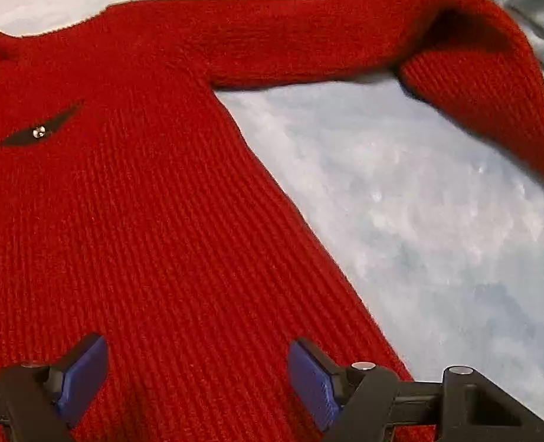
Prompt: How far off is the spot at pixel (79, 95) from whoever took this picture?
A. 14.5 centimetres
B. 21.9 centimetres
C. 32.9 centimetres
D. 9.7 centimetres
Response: C

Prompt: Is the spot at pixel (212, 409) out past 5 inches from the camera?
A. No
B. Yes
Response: B

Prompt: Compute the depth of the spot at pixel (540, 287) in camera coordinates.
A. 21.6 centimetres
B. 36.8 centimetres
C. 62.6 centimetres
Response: A

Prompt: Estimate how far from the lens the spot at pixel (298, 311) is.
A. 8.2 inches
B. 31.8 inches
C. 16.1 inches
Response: A

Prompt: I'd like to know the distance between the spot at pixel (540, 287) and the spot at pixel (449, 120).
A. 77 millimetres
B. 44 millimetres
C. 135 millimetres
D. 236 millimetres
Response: C

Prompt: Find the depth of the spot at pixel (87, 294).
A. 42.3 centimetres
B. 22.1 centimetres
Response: B

